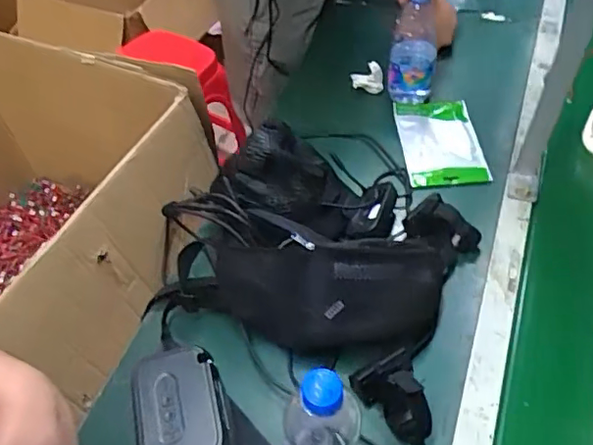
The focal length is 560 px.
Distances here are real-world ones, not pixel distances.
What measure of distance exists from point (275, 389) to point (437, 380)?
0.185 metres

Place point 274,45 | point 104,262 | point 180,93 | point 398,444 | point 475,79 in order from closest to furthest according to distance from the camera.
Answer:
point 398,444
point 104,262
point 180,93
point 475,79
point 274,45

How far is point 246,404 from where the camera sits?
0.636 metres

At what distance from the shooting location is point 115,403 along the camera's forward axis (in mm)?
635

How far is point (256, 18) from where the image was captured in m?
1.087

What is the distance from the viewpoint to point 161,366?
0.506m

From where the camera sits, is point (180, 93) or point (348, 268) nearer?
point (348, 268)

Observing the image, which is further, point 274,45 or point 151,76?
point 274,45

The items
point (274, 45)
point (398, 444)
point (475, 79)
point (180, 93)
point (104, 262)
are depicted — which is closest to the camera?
point (398, 444)

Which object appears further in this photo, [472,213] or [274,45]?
[274,45]

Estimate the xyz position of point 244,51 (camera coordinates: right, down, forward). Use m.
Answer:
(-0.114, -0.375, 1.228)

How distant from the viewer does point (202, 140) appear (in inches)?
32.17

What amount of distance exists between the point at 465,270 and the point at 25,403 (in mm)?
546

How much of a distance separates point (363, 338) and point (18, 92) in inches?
28.21

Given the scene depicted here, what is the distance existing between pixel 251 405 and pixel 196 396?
0.522 feet

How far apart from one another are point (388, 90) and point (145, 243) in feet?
1.521

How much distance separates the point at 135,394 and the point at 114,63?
1.663ft

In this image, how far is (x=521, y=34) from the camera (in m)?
1.004

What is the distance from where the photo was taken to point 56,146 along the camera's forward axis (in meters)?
0.990

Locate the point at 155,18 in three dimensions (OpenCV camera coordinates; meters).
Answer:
(-0.456, -0.661, 1.811)

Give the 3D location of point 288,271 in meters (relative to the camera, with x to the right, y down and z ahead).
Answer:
(-0.009, 0.056, 0.629)

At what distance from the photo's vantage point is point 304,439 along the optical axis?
442 millimetres

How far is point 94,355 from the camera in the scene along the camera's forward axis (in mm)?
669
